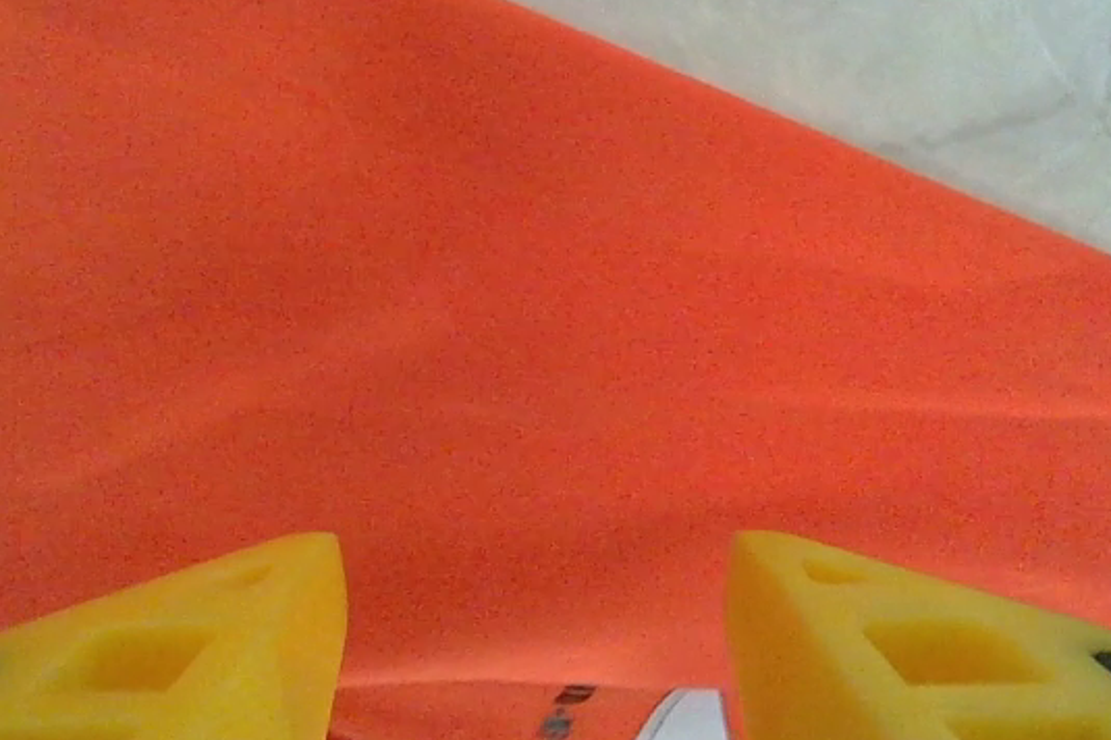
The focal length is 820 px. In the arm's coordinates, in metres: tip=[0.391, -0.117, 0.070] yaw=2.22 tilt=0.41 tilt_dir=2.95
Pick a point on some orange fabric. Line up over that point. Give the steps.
Orange fabric: pixel (279, 233)
Where the gripper would land: (446, 427)
Gap right in the image ≈ -0.025 m
Gap up in the image ≈ 0.034 m
Image right, in the arm's axes = (cos(yaw), sin(yaw)) = (cos(2.22), sin(2.22)) = (-0.605, 0.797)
Image up, in the arm's axes = (-sin(yaw), cos(yaw)) = (-0.797, -0.605)
Move = gap right * image right + gap up * image up = -0.025 * (-0.605, 0.797) + 0.034 * (-0.797, -0.605) = (-0.012, -0.040) m
Goal = tip + move = (0.391, -0.117) + (-0.012, -0.040) = (0.379, -0.157) m
Length of the move = sqrt((-0.012)^2 + (-0.040)^2) = 0.042 m
Lined up already (within 0.02 m)? 0.042 >= 0.02, so no
